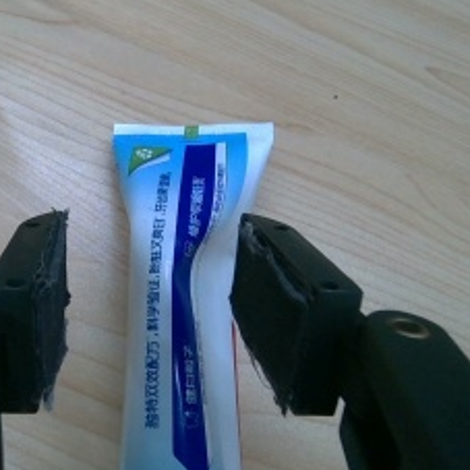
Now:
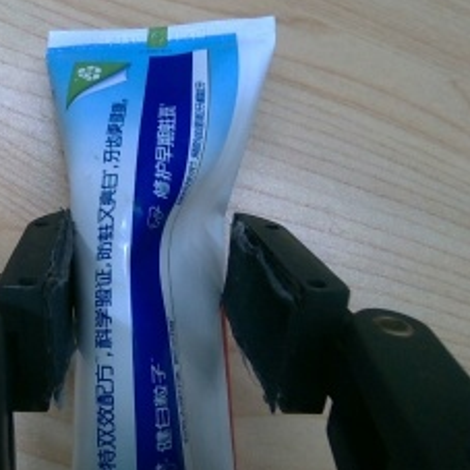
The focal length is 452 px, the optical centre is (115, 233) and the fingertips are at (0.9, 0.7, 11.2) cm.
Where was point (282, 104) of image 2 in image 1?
[280, 184]
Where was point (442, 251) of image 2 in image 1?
[401, 299]
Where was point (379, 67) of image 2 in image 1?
[352, 161]
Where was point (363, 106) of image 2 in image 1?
[340, 189]
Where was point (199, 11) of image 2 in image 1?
[220, 115]
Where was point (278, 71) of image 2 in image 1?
[277, 160]
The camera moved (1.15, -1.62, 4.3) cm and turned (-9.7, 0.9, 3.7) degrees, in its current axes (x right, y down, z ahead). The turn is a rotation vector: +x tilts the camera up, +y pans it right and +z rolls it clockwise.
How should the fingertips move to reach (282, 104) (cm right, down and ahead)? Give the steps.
Match in image 1: (280, 184)
Lens distortion: small, but the parallax is too slight for a reliable depth
Depth ≈ 13.5 cm
Right of the camera = (x − centre x) × depth / focal length = (282 − 115) × 13.5 / 452 = 5.0 cm
Down from the camera = (y − centre y) × depth / focal length = (104 − 233) × 13.5 / 452 = -3.9 cm
Offset = (right, down, depth) − fingertips = (5.0, -3.9, 13.5) − (0.9, 0.7, 11.2) = (4.1, -4.6, 2.3) cm
Between the fingers? no
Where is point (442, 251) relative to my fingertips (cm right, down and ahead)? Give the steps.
Match in image 1: (401, 299)
Lens distortion: small
With the camera's turn undone = (401, 299) rotated by (9.7, -0.9, -3.7) degrees = (390, 204)
Parallax in x = 390 − 442 = -52 px
Pixels from centre = 390 − 115 = 275 px
Depth = (focal length × move right − pixels from centre × move ahead) / parallax = (452 × 1.15 − 275 × 4.3) / (-52) = (519.8 − 1182.5) / (-52) = -662.7 / (-52) = 12.7 cm
Right of the camera = (x − centre x) × depth / focal length = (442 − 115) × 12.7 / 452 = 9.2 cm
Down from the camera = (y − centre y) × depth / focal length = (251 − 233) × 12.7 / 452 = 0.5 cm
Offset = (right, down, depth) − fingertips = (9.2, 0.5, 12.7) − (0.9, 0.7, 11.2) = (8.3, -0.2, 1.5) cm
Between the fingers? no
